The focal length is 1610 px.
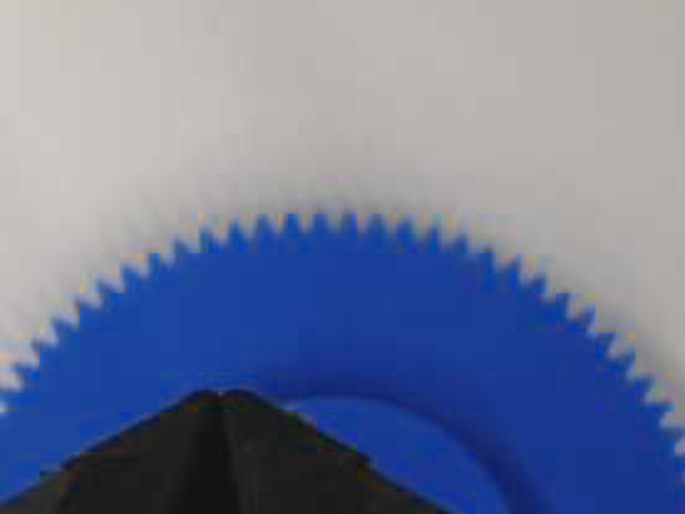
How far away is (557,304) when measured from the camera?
0.916ft

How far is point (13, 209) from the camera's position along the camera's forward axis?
29.4cm

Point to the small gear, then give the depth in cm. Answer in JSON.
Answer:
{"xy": [487, 361], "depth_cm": 27.6}

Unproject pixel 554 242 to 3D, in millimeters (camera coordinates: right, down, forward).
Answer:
(38, -3, 297)

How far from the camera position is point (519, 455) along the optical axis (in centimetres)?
27.1

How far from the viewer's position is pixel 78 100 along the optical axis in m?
0.302

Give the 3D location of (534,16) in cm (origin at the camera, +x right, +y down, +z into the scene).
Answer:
(3.6, -4.5, 31.2)

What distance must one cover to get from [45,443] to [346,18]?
0.332 feet

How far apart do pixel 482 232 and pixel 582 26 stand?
0.046 metres

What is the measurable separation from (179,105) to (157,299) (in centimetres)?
4.5

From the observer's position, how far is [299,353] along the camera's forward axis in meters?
0.274

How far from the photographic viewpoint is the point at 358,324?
0.277 meters

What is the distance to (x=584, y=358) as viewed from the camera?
10.89 inches

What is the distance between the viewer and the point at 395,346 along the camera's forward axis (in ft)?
0.905

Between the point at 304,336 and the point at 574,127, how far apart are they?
68 millimetres
